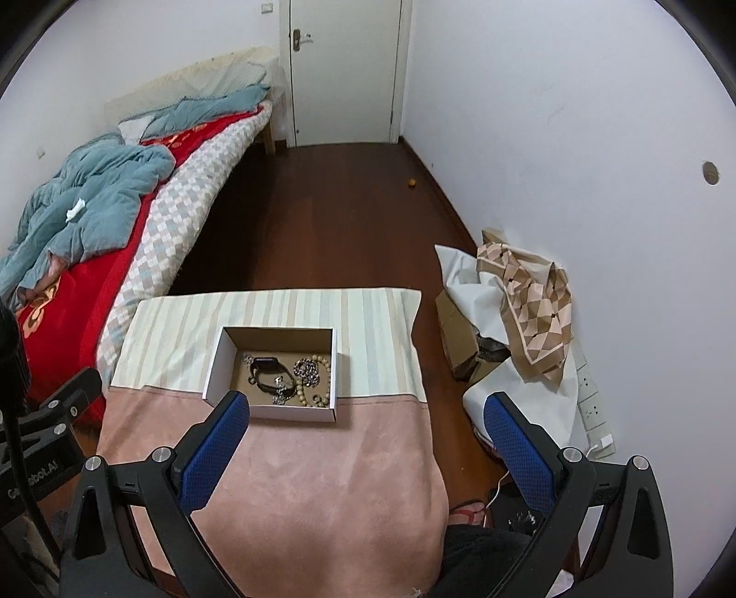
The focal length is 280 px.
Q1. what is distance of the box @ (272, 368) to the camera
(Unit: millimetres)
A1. 423 millimetres

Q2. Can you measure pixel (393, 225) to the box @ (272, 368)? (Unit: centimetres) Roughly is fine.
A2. 114 centimetres

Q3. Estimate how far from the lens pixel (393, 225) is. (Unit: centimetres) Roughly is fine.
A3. 139 centimetres

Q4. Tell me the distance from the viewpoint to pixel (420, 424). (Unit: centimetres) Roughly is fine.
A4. 40 centimetres

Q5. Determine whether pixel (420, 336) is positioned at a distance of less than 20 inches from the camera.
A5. No

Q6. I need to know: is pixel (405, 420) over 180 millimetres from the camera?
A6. Yes

